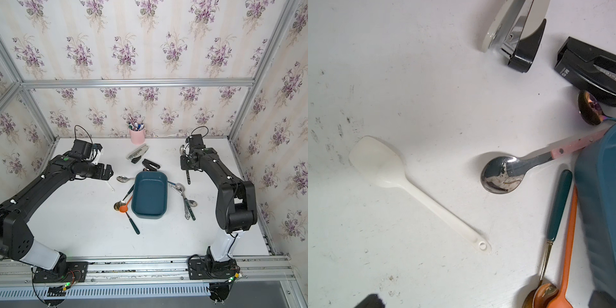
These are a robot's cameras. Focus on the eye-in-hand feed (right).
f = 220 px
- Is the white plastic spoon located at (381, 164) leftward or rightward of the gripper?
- That's left.
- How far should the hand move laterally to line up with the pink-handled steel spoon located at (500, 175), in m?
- Should be 0.012 m to the right.
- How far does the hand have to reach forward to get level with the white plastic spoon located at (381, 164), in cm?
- Roughly 15.7 cm.
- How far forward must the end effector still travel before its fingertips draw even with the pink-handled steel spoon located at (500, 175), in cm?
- Estimated 14.9 cm.
